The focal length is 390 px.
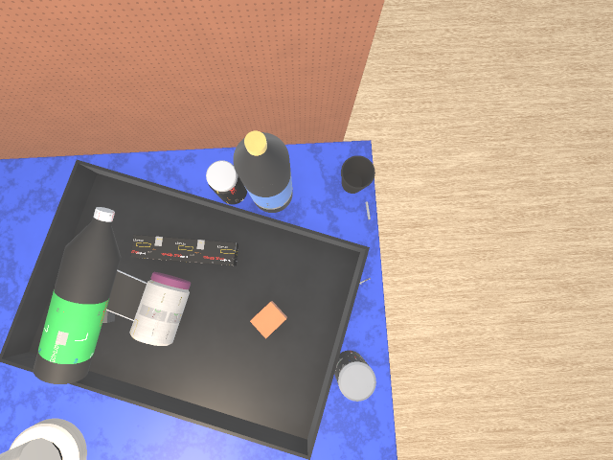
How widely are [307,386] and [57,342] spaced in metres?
0.459

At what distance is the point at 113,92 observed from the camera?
98.2 centimetres

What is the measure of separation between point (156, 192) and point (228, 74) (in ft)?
1.098

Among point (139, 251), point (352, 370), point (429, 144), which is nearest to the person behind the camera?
point (352, 370)

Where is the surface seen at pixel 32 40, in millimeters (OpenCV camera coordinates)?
(-540, -372, 765)

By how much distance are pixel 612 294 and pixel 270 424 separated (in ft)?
5.738

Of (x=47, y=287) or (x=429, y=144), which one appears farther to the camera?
(x=429, y=144)

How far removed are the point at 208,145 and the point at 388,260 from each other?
3.023 ft

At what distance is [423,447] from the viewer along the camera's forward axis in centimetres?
165.5

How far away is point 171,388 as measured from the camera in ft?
2.558

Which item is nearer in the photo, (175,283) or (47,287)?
(175,283)

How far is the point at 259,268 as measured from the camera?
0.813 m

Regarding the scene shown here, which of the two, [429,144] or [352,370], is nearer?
[352,370]

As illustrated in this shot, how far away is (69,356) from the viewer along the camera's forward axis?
2.192 feet

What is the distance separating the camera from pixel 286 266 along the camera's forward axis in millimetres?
814

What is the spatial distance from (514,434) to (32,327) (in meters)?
1.826

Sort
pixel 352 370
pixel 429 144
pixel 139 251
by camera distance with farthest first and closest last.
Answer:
pixel 429 144 > pixel 139 251 > pixel 352 370

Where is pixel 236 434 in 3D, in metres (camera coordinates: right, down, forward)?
(-0.127, 0.369, 0.702)

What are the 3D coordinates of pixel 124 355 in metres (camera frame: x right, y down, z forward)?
(-0.369, 0.253, 0.787)

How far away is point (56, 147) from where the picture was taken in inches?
52.00

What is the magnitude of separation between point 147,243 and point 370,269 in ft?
1.501

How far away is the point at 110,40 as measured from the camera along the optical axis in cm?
77.9

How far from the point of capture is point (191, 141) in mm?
1340
